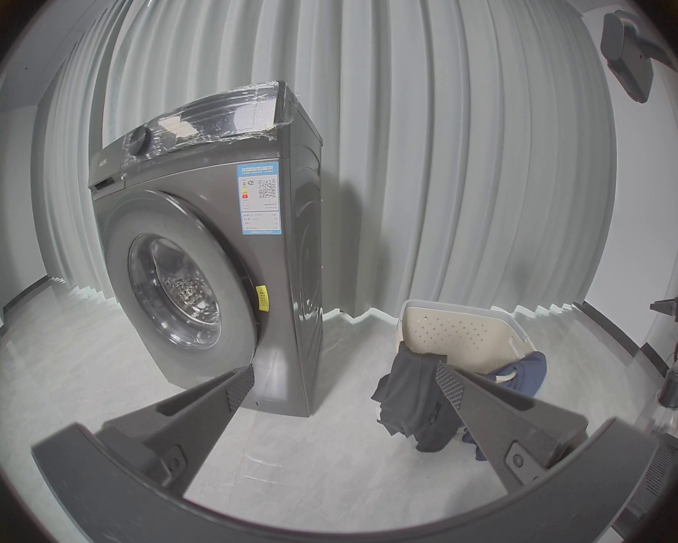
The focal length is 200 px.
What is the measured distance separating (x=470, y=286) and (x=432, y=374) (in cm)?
84.8

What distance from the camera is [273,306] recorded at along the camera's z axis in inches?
14.16

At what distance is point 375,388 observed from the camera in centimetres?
67.4

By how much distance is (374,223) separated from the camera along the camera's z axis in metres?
0.878

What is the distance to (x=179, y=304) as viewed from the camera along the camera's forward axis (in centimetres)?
48.8

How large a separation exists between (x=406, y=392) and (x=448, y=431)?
195mm

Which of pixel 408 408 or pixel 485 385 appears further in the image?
pixel 408 408

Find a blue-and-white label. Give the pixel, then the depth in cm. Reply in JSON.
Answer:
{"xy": [257, 197], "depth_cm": 27.7}

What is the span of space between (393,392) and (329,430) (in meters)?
0.300

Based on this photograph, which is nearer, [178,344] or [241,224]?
[241,224]

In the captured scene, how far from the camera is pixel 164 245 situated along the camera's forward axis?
37.9 centimetres

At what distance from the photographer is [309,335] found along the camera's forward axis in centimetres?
52.0

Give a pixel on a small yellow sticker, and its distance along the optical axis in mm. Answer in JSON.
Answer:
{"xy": [261, 298], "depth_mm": 353}

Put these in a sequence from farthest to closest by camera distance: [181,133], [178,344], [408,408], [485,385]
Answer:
[178,344] > [408,408] > [181,133] > [485,385]

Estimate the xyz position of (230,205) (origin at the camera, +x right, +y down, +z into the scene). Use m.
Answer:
(-0.175, -0.106, 0.283)

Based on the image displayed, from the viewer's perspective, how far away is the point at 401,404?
0.387 metres

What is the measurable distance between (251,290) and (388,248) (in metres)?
0.741

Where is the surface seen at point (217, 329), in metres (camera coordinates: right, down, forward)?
(-0.278, 0.134, 0.398)

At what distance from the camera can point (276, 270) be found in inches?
12.92
